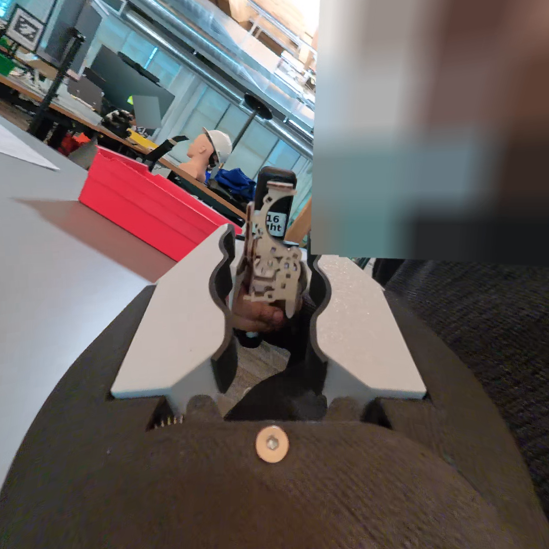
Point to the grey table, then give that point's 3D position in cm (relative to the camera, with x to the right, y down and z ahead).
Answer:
[19, 266], at (-23.3, -0.9, 25.3)

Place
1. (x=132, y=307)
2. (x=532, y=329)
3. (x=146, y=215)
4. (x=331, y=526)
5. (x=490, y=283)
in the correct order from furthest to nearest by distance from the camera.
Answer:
(x=146, y=215)
(x=490, y=283)
(x=532, y=329)
(x=132, y=307)
(x=331, y=526)

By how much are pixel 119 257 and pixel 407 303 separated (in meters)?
0.37

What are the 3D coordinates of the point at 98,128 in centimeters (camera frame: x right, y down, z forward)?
(-170.5, -142.4, 258.5)

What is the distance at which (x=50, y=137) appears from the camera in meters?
2.94

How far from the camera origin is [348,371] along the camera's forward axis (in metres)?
0.07

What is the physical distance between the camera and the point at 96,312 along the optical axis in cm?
26.5

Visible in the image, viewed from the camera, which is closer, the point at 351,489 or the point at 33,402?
the point at 351,489

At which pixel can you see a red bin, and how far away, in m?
(147, 198), 0.475 m

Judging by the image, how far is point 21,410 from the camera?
15.9cm

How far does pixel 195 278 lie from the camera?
3.83 inches

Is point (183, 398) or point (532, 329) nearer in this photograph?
point (183, 398)

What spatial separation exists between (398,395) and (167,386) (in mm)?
53

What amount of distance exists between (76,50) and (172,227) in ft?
3.87

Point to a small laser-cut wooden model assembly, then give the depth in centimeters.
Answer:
[273,271], 19.8 centimeters

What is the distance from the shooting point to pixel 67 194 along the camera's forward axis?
479 millimetres

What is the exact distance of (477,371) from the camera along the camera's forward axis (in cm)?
17.0

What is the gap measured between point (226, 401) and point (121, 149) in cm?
440.3

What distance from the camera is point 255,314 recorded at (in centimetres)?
28.7

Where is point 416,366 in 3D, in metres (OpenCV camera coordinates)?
(0.035, 0.022, 0.070)
